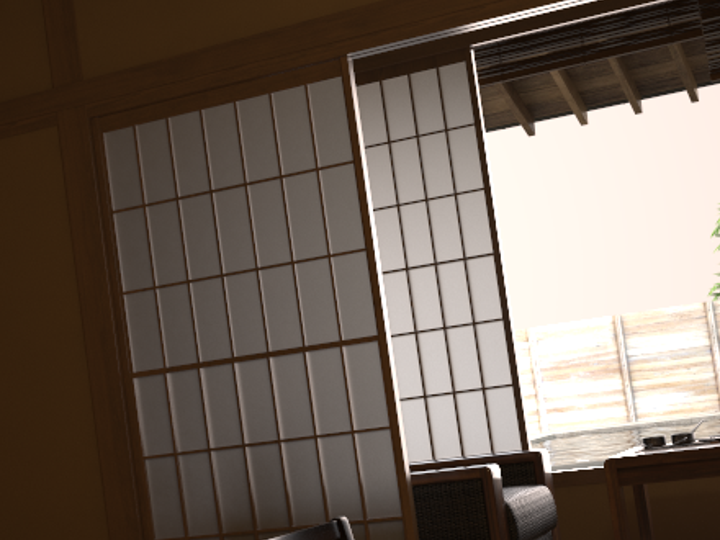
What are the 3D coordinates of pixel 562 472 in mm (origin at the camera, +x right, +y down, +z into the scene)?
(848, 856, 6224)

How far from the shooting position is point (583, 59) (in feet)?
20.8

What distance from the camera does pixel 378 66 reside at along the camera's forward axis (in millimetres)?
6570

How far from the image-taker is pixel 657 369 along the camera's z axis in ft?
39.9

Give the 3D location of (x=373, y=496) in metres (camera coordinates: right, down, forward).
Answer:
(0.07, 1.20, 7.70)

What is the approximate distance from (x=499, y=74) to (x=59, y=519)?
277 centimetres

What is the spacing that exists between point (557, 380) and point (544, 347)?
11.7 inches

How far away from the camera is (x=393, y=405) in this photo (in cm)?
474

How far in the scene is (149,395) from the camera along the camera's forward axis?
8.79m

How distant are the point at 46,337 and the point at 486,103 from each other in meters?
3.50

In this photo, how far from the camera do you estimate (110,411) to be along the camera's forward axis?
5075mm

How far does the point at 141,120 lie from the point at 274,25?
596 millimetres

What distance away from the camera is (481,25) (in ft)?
15.5

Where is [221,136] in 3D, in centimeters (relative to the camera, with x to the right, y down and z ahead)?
(-85, -82, 887)

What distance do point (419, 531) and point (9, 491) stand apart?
151 centimetres

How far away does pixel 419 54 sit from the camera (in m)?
6.51

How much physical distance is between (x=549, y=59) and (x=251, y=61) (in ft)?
6.20

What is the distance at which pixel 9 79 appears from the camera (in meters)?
5.29
